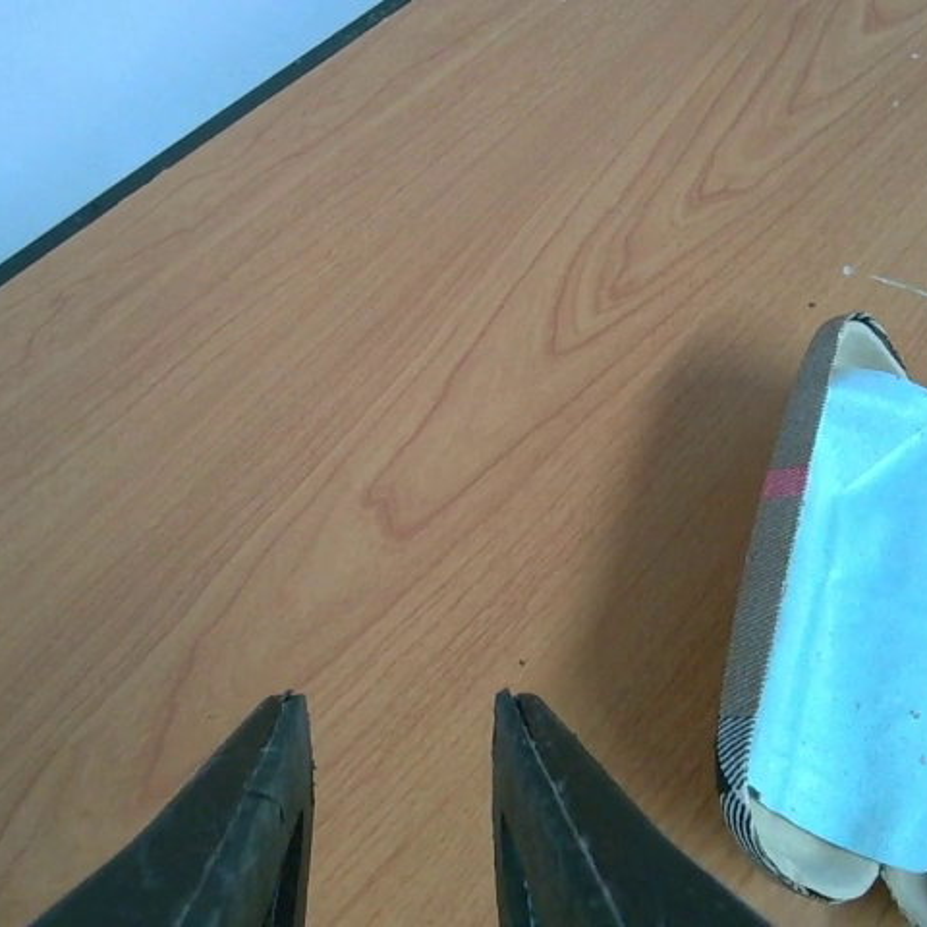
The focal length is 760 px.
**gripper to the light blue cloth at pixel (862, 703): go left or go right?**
right

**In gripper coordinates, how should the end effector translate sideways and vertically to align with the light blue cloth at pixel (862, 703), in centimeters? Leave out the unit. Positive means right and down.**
[12.2, 6.8]

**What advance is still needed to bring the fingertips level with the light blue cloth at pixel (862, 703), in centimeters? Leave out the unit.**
8.2

